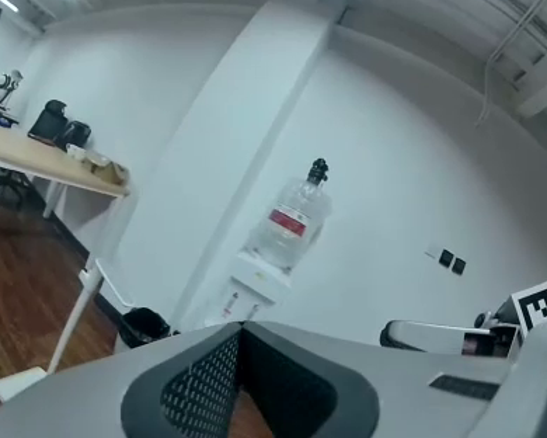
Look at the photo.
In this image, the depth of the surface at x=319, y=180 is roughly 44.4 inches.
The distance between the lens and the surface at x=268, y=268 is 39.9 inches.
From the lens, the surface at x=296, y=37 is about 44.9 inches away.
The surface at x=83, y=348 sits 28.9 inches from the camera.
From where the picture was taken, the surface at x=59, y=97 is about 64.2 inches away.
